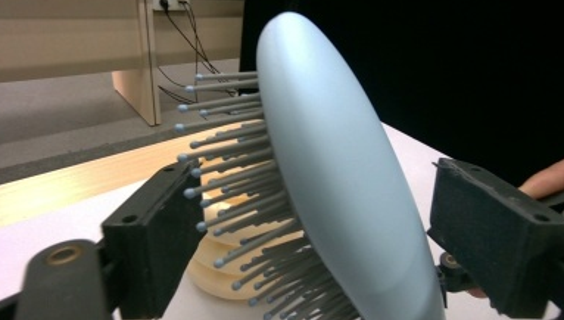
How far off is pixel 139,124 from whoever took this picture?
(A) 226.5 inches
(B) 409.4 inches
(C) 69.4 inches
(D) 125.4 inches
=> C
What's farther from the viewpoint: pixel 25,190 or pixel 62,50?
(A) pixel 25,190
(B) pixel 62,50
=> B
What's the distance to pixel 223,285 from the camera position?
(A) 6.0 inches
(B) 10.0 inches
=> B
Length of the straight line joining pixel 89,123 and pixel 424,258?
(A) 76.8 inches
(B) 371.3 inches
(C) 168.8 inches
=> A
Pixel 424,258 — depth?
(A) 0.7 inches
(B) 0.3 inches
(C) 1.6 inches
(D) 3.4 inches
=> D
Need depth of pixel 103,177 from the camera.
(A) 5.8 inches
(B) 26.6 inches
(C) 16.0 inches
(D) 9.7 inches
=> C
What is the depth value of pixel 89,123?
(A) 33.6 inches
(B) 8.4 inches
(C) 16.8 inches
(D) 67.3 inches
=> D
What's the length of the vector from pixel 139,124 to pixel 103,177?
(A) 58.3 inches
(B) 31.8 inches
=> A
